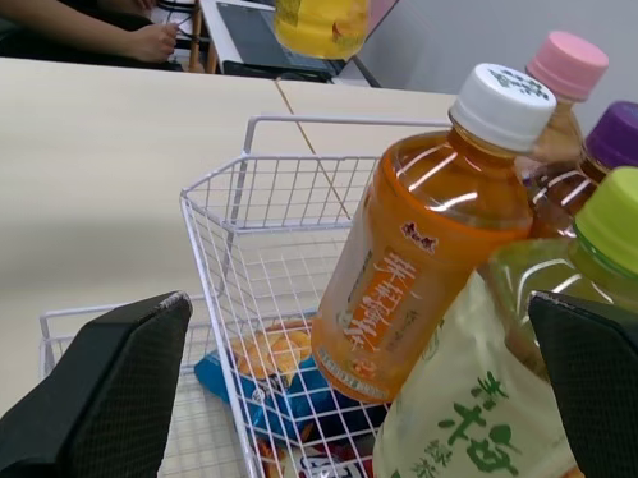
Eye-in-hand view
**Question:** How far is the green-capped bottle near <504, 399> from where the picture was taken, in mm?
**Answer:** 152mm

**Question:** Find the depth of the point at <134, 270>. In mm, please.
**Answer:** 462mm

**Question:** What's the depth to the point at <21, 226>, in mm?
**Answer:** 467mm

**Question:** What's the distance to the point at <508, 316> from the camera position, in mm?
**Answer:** 150mm

